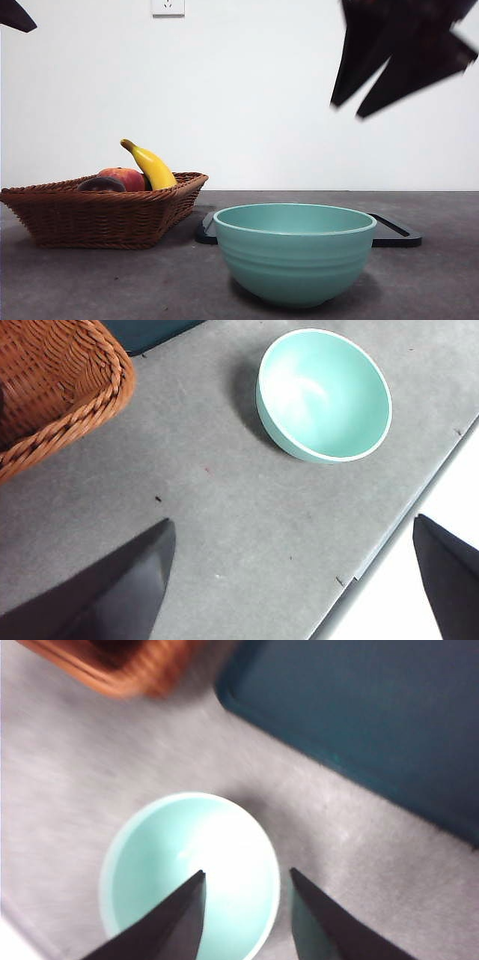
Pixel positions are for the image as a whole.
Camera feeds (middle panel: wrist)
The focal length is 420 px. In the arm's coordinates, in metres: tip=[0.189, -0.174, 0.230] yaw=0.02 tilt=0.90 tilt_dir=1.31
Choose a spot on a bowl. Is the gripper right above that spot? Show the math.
Bowl: pixel (324, 394)
Spot straight below the gripper: (200, 603)
Error right in the picture ≈ 0.100 m
Error up in the picture ≈ 0.191 m
Picture right, in the arm's axes = (cos(yaw), sin(yaw)) = (cos(0.02), sin(0.02)) = (1.000, 0.020)
Picture up, in the arm's axes = (-sin(yaw), cos(yaw)) = (-0.020, 1.000)
Move = error right · picture right + error up · picture up = 0.100 · (1.000, 0.020) + 0.191 · (-0.020, 1.000) = (0.096, 0.193) m
New position = tip + move = (0.189, -0.174) + (0.096, 0.193) = (0.285, 0.019) m
Distance to move = √(0.096² + 0.193²) = 0.216 m
Lined up (within 0.02 m)? 0.216 ≥ 0.02, so no
